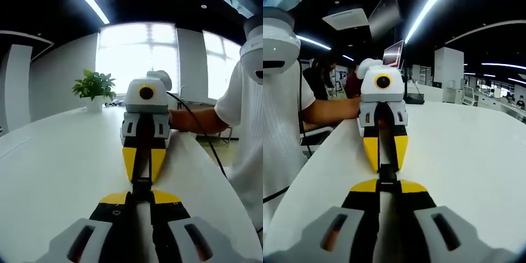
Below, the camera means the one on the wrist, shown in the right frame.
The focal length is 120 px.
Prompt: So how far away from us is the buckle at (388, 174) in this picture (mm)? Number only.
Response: 140

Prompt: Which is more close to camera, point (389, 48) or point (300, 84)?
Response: point (300, 84)

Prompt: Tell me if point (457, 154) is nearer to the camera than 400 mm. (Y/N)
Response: Y

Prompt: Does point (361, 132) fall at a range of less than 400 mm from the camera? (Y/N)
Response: Y

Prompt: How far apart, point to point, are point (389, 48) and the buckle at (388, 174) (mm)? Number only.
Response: 1067

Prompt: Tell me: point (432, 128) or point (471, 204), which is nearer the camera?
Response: point (471, 204)

